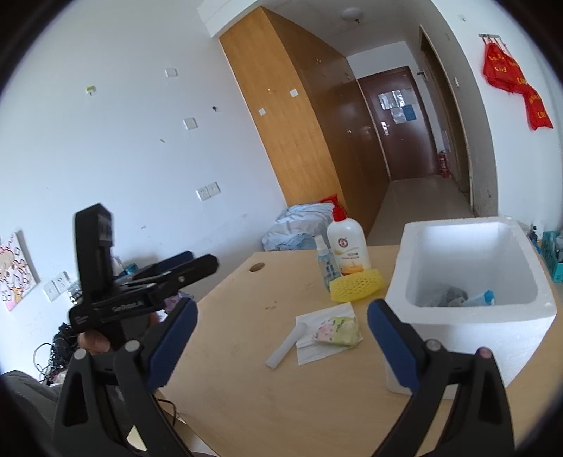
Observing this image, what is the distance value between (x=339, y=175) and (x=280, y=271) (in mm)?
1269

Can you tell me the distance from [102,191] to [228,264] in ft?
3.19

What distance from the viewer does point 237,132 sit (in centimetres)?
157.3

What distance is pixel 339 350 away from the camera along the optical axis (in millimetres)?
308

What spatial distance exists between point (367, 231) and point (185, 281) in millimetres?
2185

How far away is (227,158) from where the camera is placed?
58.98 inches

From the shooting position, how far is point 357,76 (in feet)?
9.21

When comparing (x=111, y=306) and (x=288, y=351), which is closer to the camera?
(x=111, y=306)

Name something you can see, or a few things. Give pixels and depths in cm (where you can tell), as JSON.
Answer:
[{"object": "floral tissue pack", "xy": [337, 330], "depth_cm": 31.7}, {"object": "grey cloth", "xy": [447, 295], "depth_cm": 23.4}, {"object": "white foam box", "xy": [493, 330]}, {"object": "yellow foam net", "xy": [355, 284]}]

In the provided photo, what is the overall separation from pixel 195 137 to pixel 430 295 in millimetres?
1531

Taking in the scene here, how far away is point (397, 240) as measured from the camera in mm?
1839

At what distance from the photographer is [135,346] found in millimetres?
63

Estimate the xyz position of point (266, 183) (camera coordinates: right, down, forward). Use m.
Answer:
(-0.132, -0.478, 1.803)

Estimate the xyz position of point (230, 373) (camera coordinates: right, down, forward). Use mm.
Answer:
(-94, 248, 334)

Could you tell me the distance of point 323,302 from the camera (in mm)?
438

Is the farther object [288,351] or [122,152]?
[122,152]

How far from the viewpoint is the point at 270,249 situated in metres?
1.64

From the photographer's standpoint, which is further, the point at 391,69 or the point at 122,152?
the point at 391,69
